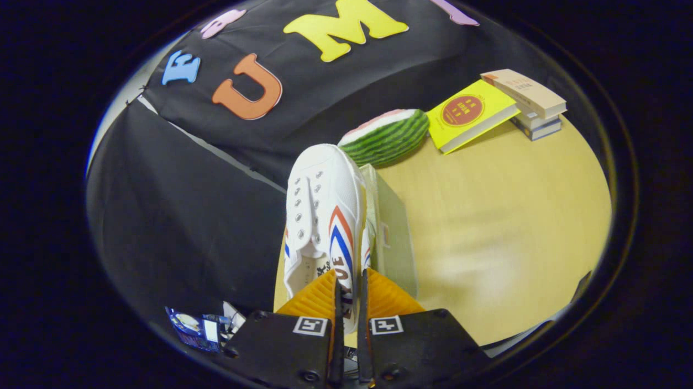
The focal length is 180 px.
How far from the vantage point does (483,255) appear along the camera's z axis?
127mm

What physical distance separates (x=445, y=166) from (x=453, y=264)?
152mm

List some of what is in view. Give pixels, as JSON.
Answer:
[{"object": "striped watermelon-slice toy", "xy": [386, 137]}, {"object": "yellow book", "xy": [467, 116]}, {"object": "wooden tabletop", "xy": [504, 228]}, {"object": "storage box", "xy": [397, 239]}, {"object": "white canvas sneaker", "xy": [322, 212]}]

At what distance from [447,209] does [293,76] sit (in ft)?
1.863

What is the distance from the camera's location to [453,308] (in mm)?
111

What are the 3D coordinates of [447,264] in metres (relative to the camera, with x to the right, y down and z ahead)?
(0.103, 0.082, 0.146)

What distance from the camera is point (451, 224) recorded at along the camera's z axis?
17.0cm

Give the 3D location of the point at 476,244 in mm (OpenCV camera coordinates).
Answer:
(133, 58, 140)

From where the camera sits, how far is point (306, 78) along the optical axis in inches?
16.27

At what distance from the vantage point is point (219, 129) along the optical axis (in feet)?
1.908

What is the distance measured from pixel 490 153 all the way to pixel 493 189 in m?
0.071

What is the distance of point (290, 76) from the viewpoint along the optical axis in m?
0.409

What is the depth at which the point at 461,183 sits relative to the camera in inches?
7.46

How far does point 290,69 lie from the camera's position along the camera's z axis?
0.391 meters
